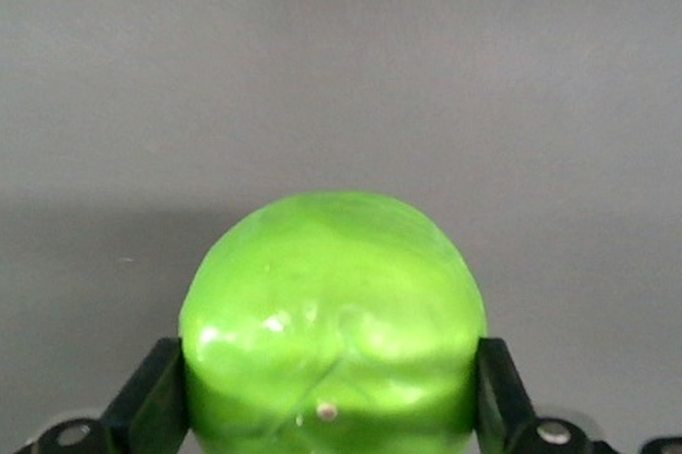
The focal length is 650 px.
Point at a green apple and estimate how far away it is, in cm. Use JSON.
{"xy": [331, 320], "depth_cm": 12.8}
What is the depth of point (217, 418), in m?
0.13
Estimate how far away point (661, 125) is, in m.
0.34
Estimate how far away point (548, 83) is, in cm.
33.9
